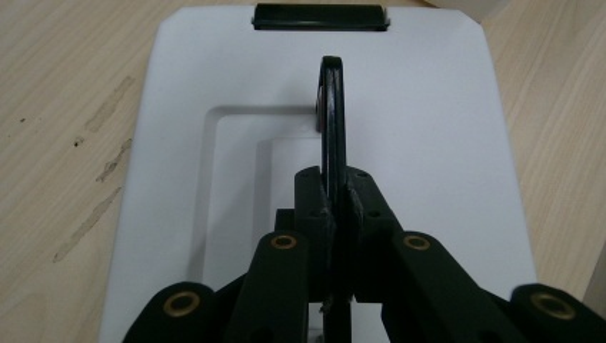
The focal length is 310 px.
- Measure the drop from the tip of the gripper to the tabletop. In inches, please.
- roughly 2.5 in
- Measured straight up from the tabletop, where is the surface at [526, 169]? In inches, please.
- roughly 0.0 in
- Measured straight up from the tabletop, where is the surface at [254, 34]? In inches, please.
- roughly 1.1 in
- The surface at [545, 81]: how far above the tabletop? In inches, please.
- roughly 0.0 in
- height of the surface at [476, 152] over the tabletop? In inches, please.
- roughly 1.0 in
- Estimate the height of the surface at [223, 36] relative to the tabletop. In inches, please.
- roughly 1.1 in
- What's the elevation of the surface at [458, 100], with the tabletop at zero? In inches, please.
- roughly 1.0 in
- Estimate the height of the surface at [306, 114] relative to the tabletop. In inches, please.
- roughly 0.9 in
